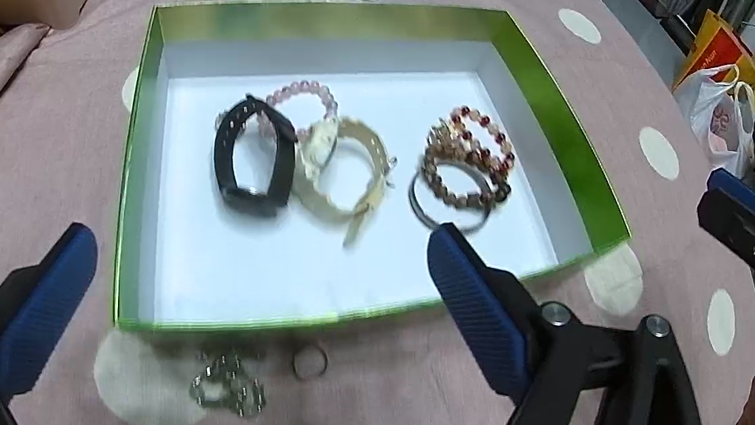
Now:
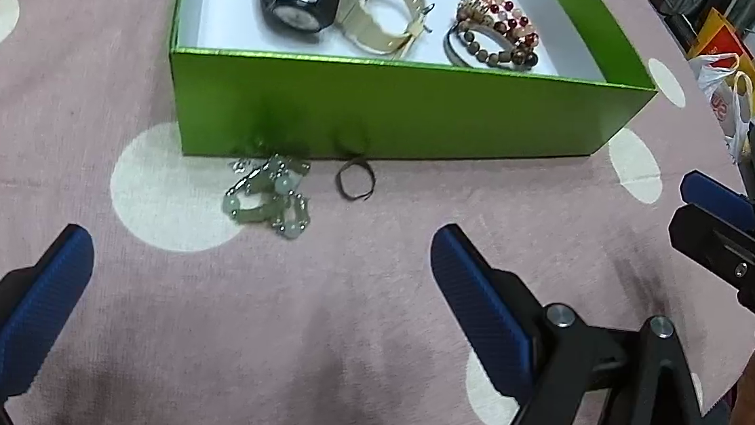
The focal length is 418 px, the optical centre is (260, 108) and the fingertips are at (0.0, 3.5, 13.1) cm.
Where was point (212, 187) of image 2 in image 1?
[180, 377]
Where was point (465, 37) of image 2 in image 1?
[433, 180]
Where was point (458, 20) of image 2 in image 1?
[425, 161]
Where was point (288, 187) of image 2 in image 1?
[243, 384]
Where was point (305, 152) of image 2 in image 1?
[261, 342]
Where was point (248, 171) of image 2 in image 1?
[209, 363]
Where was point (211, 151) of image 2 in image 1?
[175, 346]
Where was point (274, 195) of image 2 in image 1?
[231, 391]
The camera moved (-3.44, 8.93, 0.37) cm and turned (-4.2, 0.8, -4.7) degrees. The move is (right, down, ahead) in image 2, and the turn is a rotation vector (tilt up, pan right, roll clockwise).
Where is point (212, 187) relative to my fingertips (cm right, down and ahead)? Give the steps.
Same point in image 1: (180, 377)
Lens distortion: too large to triangulate
Depth ≈ 19.5 cm
Right of the camera = (x - centre x) · depth / focal length = (212 - 260) · 19.5 / 418 = -2.2 cm
Down from the camera = (y - centre y) · depth / focal length = (187 - 108) · 19.5 / 418 = 3.7 cm
From the fingertips = (right, down, depth) - fingertips = (-2.2, 3.7, 19.5) - (0.0, 3.5, 13.1) = (-2.2, 0.2, 6.4) cm
If I closed now, would that point be between the fingertips? no
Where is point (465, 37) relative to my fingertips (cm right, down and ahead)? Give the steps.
Same point in image 1: (433, 180)
Lens distortion: too large to triangulate
Depth ≈ 26.6 cm
Right of the camera ≈ 14.4 cm
Down from the camera ≈ -5.0 cm
From the fingertips = (right, down, depth) - fingertips = (14.4, -5.0, 26.6) - (0.0, 3.5, 13.1) = (14.4, -8.5, 13.5) cm
If I closed now, would that point be between the fingertips? no
